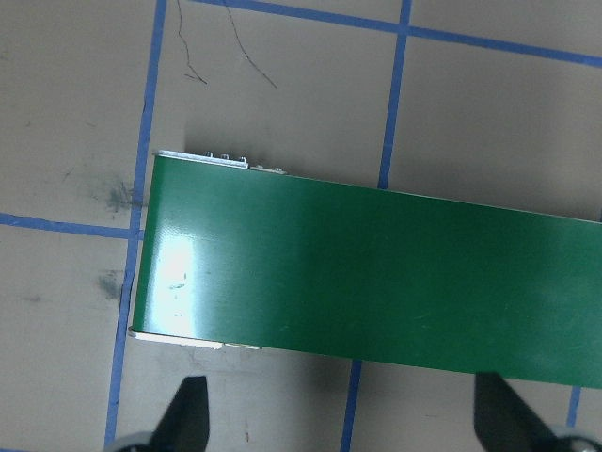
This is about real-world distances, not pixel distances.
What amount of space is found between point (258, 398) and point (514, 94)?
0.413 metres

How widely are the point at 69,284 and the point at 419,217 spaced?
1.136 feet

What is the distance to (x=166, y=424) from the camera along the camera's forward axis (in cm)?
11.4

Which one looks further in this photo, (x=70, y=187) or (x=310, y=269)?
(x=70, y=187)

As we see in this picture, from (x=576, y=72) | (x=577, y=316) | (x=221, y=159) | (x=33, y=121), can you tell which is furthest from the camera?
(x=576, y=72)

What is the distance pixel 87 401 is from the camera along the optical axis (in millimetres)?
439

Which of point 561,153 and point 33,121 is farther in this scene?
point 561,153

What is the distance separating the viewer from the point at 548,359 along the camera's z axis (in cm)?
39.4

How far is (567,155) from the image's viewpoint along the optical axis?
45.8cm

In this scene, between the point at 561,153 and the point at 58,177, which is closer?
the point at 58,177

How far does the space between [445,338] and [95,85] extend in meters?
0.410

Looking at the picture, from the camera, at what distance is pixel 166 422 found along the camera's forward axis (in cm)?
11.5

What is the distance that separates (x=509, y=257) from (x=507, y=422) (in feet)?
0.967

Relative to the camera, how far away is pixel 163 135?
434mm

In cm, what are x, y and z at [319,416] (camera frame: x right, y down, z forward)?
(1.3, 20.1, 45.2)

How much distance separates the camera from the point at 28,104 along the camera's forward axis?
42.5 cm

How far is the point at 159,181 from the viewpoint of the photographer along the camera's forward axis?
36.7cm

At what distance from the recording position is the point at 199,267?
14.68 inches

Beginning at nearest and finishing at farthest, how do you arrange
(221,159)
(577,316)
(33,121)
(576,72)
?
1. (221,159)
2. (577,316)
3. (33,121)
4. (576,72)

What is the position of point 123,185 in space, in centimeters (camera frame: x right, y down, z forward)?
(-18.2, -3.8, 43.3)

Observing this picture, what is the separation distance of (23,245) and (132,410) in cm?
19.8

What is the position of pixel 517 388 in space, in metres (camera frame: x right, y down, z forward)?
(0.225, 0.176, 0.462)

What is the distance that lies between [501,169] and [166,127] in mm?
347
